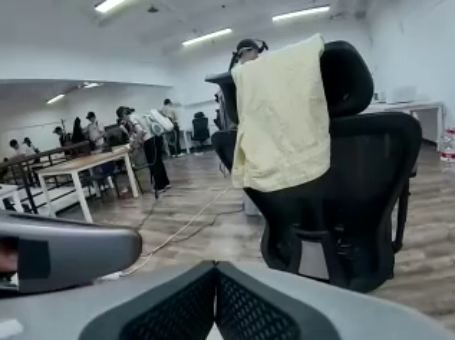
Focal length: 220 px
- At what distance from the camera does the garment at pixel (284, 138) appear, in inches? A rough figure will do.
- ~11 in
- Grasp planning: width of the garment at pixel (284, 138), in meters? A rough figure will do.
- ~0.13 m
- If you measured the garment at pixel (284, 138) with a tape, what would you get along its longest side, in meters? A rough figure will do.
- ~0.19 m
